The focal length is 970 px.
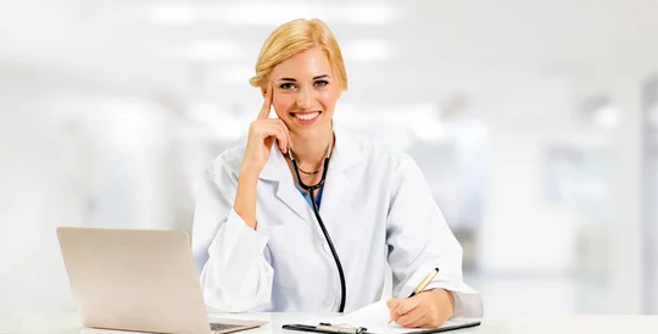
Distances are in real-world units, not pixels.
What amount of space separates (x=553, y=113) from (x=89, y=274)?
3.28 m

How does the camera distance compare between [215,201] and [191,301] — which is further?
[215,201]

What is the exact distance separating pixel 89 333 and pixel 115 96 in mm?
2954

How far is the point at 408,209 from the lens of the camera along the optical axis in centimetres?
261

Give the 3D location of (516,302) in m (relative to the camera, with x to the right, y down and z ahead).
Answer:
(0.93, 0.67, 4.81)

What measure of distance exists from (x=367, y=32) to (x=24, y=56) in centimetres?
170

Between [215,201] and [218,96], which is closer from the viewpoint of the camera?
[215,201]

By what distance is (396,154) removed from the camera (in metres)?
2.73

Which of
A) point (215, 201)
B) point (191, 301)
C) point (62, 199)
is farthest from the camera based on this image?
point (62, 199)

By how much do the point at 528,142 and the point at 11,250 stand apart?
262 cm

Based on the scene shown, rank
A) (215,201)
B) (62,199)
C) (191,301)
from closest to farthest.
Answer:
(191,301), (215,201), (62,199)

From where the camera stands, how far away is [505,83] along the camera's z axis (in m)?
4.78

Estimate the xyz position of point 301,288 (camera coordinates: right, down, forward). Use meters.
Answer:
(-0.07, 0.32, 2.58)

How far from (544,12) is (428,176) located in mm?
975

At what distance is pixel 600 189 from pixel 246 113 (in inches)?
70.7

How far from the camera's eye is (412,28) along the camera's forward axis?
15.7 ft

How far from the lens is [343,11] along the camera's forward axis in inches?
187

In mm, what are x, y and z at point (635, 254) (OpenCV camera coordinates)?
(1536, 437, 4863)

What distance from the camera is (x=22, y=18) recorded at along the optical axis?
4.82 m

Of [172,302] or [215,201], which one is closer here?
[172,302]

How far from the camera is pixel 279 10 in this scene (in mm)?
4782

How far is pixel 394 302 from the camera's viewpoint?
6.49 ft

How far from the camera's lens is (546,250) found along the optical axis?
15.9 feet
